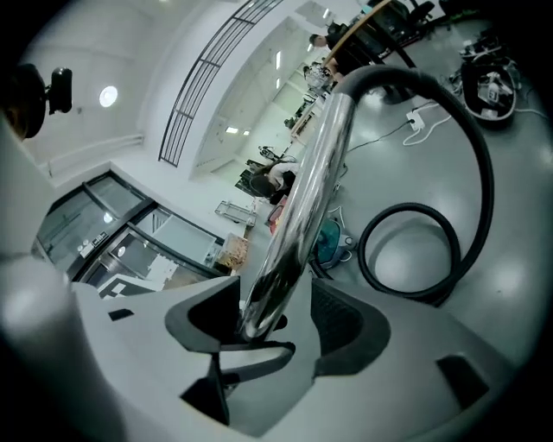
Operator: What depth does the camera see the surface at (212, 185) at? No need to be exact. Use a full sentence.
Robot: The distance from the camera to the surface at (212, 185) comes out to 4.13 meters.
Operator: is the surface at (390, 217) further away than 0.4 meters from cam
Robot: yes
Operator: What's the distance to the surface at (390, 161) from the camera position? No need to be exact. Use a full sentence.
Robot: The distance from the camera to the surface at (390, 161) is 0.67 meters.
